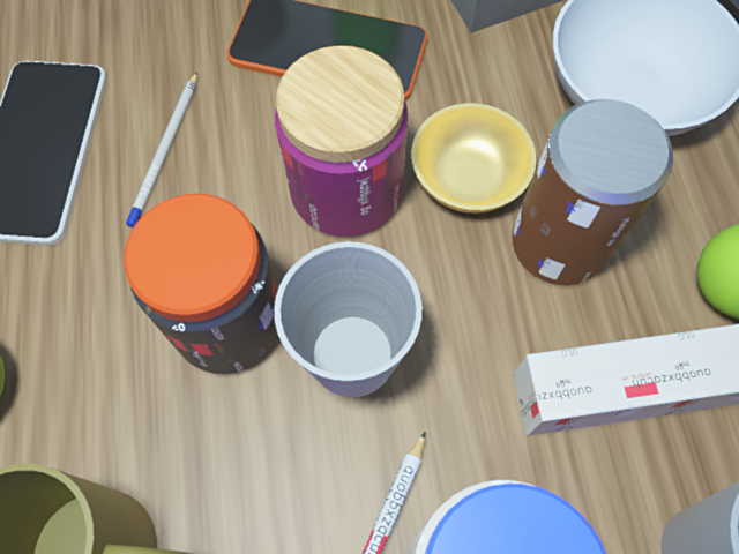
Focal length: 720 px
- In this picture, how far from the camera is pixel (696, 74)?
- 53.3 cm.
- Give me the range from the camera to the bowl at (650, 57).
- 55.1 cm.
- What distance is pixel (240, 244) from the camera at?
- 37.5 cm.
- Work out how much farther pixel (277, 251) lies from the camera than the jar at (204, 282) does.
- 13.0 cm.
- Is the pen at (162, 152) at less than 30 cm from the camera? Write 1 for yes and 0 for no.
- 0
